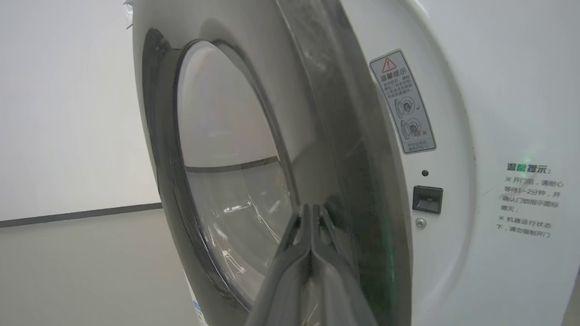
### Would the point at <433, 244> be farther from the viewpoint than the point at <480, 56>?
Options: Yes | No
Yes

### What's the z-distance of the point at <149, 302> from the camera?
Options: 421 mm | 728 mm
728 mm

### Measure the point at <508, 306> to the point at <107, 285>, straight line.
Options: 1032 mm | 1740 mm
1032 mm

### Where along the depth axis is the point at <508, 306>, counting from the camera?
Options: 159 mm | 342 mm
159 mm

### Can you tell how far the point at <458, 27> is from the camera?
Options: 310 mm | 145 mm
145 mm

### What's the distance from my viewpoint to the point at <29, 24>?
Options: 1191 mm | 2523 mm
1191 mm

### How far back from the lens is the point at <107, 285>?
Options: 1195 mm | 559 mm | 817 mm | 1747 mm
817 mm

